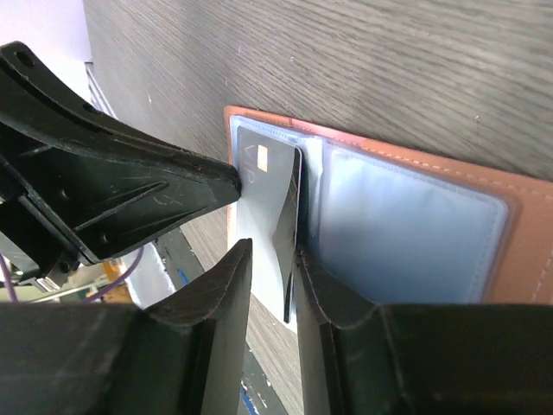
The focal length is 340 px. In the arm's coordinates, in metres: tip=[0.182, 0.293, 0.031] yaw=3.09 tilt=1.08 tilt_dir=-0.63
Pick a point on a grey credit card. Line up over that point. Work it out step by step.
Grey credit card: pixel (270, 163)
Spot straight below the gripper: (287, 243)
Offset right in the picture ~ -0.016 m
Offset up in the picture ~ 0.033 m
Picture right, in the arm's axes = (cos(yaw), sin(yaw)) = (cos(3.09), sin(3.09)) = (-0.999, 0.052)
Picture up, in the arm's axes = (-sin(yaw), cos(yaw)) = (-0.052, -0.999)
Move = offset right * picture right + offset up * picture up = -0.016 * (-0.999, 0.052) + 0.033 * (-0.052, -0.999) = (0.014, -0.034) m
Target = tip + move = (0.182, 0.293) + (0.014, -0.034) = (0.196, 0.259) m
Distance to move = sqrt(0.014**2 + (-0.034)**2) = 0.037 m
Lined up to begin with (within 0.02 m)? 0.037 >= 0.02, so no
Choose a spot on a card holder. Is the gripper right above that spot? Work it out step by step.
Card holder: pixel (519, 277)
Spot straight below the gripper: (287, 243)
Offset right in the picture ~ 0.087 m
Offset up in the picture ~ 0.028 m (measured in the arm's xy plane; from this camera angle, the point appears below the landing spot)
Picture right, in the arm's axes = (cos(yaw), sin(yaw)) = (cos(3.09), sin(3.09)) = (-0.999, 0.052)
Picture up, in the arm's axes = (-sin(yaw), cos(yaw)) = (-0.052, -0.999)
Move = offset right * picture right + offset up * picture up = 0.087 * (-0.999, 0.052) + 0.028 * (-0.052, -0.999) = (-0.088, -0.023) m
Target = tip + move = (0.182, 0.293) + (-0.088, -0.023) = (0.094, 0.270) m
Distance to move = sqrt((-0.088)**2 + (-0.023)**2) = 0.091 m
Lined up (within 0.02 m)? 0.091 >= 0.02, so no
